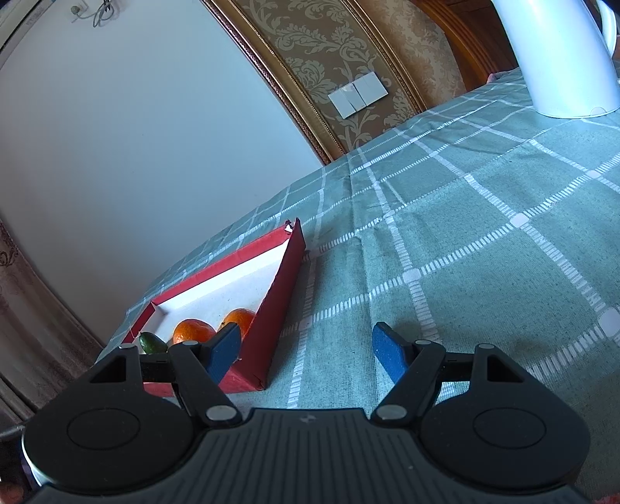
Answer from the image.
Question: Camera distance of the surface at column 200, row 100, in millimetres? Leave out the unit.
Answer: 770

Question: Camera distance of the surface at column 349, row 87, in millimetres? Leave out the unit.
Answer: 756

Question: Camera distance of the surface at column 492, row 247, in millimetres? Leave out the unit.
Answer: 163

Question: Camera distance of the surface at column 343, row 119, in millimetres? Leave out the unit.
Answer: 795

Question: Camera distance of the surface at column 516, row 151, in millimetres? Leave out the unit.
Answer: 222

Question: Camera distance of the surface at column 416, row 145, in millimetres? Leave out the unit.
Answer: 398

